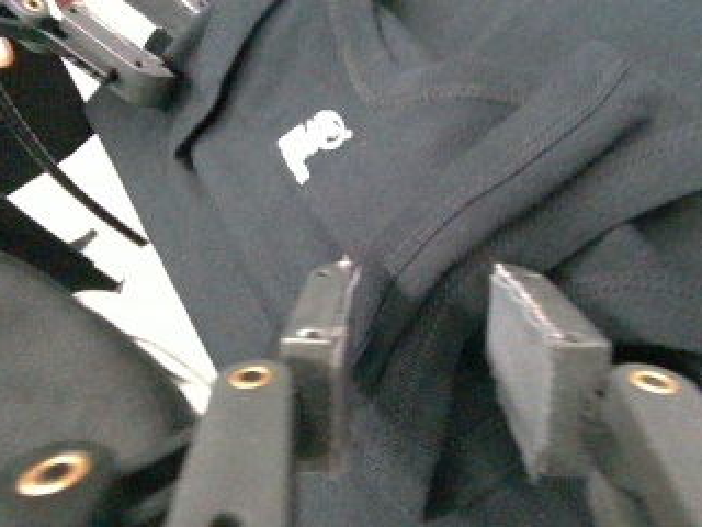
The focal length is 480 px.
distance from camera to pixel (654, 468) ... 0.050 m
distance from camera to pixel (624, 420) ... 0.059 m
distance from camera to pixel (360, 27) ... 0.165 m
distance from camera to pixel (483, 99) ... 0.126 m
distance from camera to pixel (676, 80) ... 0.133 m
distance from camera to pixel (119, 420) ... 0.212 m
